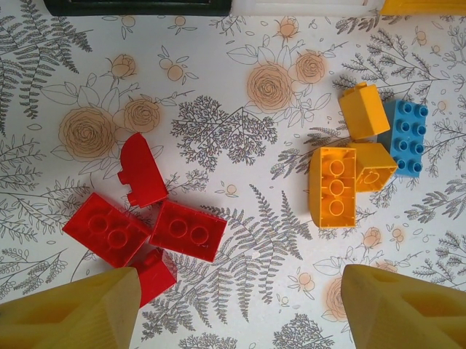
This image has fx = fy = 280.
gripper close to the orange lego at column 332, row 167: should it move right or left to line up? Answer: Right.
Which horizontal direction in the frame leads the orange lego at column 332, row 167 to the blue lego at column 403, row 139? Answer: Right.
